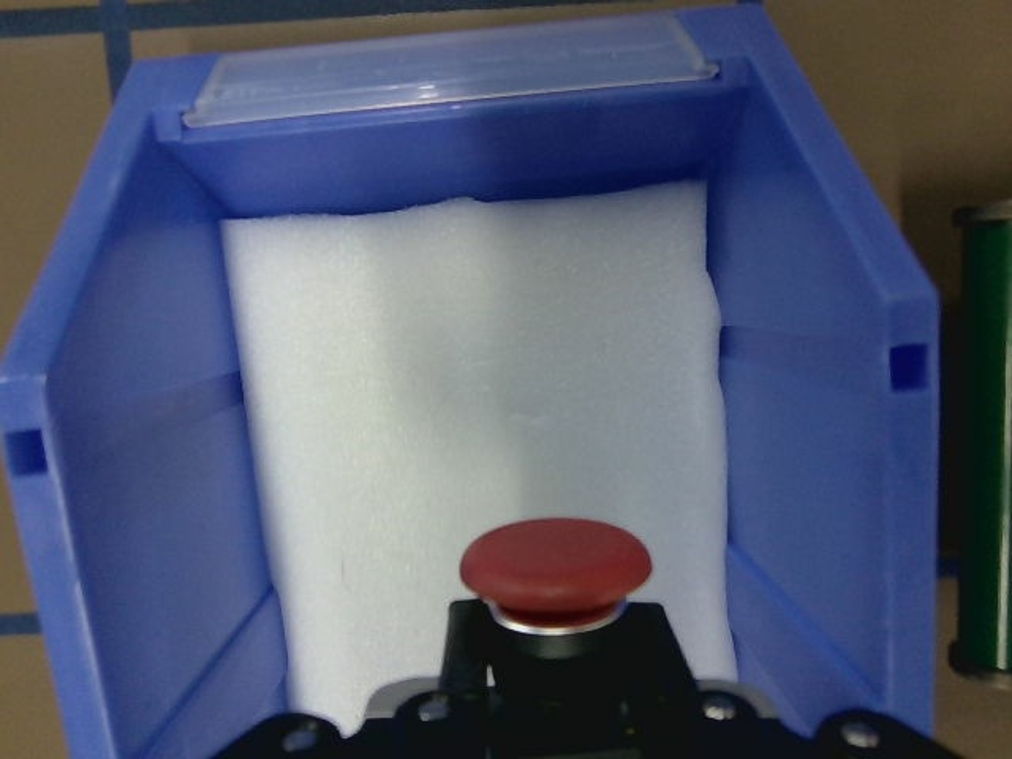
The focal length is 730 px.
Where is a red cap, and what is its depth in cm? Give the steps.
Pixel: (554, 570)
Endpoints: (460, 572), (650, 572)
Size in the image = 650 - 460 = 190 px
Real size ≈ 3.9 cm
Distance = focal length · real size / size in the image = 730 · 3.9 / 190 = 15.0 cm
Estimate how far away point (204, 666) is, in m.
0.224
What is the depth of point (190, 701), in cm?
21.3
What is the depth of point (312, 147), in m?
0.213
